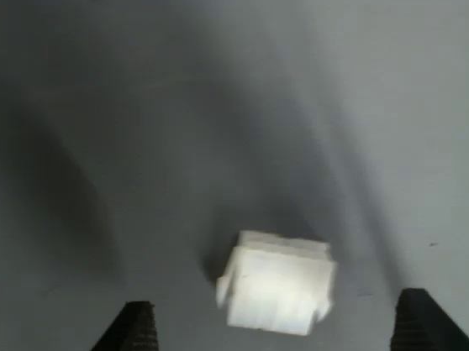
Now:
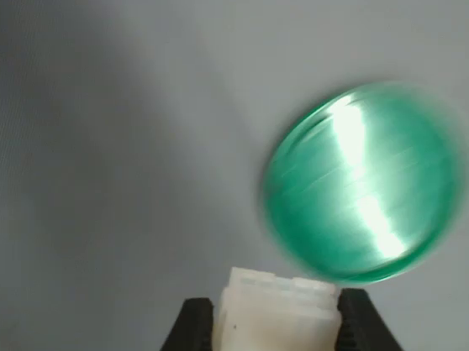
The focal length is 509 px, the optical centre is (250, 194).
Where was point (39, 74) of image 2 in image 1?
out of view
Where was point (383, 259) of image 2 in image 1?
out of view
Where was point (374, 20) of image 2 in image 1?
out of view
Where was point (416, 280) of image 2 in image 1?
out of view
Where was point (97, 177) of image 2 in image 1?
[238, 24]
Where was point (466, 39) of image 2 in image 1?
out of view
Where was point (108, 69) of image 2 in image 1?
out of view
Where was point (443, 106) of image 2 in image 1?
out of view
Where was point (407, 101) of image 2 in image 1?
out of view
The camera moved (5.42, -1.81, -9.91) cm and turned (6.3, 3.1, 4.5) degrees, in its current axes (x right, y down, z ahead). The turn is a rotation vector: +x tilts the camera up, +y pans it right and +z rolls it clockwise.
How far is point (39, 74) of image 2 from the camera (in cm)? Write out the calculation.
In image 1: out of view, so can't triangulate
Depth by eye ≈ 20.5 cm
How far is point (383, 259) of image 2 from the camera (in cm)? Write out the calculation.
In image 1: out of view, so can't triangulate
Depth by eye ≈ 24.9 cm
